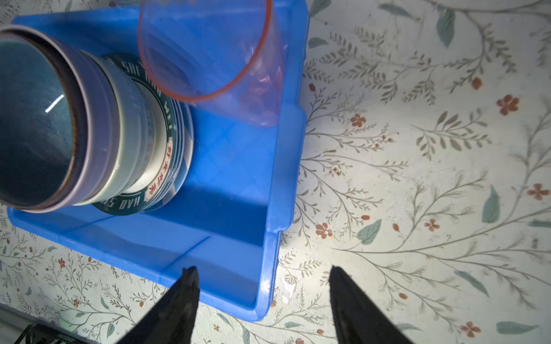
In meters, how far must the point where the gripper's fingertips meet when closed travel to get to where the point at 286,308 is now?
0.20

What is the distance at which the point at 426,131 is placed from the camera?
199 millimetres

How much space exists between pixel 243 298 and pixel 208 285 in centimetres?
3.5

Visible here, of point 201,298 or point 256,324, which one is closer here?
point 201,298

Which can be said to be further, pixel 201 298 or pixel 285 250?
pixel 285 250

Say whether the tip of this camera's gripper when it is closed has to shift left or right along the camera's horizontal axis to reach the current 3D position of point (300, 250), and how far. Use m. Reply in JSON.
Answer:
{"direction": "right", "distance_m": 0.045}

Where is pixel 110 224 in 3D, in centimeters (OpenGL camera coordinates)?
(-20.5, -7.1, -25.5)

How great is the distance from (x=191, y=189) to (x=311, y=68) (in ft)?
0.72

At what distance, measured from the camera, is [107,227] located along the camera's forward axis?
0.815 feet

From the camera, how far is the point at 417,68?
0.20 m

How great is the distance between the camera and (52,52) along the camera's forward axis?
15.6 cm

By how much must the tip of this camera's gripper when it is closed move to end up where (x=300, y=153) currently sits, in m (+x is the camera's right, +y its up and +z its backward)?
(0.027, 0.060, -0.048)

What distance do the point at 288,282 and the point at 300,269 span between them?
24 mm

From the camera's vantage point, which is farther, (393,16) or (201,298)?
(393,16)

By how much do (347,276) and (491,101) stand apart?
0.23 meters

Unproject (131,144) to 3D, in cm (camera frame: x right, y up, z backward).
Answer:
(-13.6, 2.1, -19.5)

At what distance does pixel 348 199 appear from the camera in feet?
0.73

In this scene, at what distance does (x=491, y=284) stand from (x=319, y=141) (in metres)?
0.21

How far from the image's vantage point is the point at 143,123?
0.21 meters

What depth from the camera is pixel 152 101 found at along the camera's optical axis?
0.794ft

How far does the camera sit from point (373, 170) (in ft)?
0.70

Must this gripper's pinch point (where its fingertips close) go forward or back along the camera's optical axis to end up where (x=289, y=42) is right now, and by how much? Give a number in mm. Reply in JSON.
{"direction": "forward", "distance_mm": 46}

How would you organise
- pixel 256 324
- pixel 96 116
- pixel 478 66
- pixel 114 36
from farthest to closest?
1. pixel 256 324
2. pixel 114 36
3. pixel 478 66
4. pixel 96 116

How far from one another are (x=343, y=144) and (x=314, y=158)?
0.04 metres

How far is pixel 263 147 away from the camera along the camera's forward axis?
24.4 cm

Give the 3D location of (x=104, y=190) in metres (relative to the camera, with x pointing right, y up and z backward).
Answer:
(-0.163, -0.022, -0.196)

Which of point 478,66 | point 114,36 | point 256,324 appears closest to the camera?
point 478,66
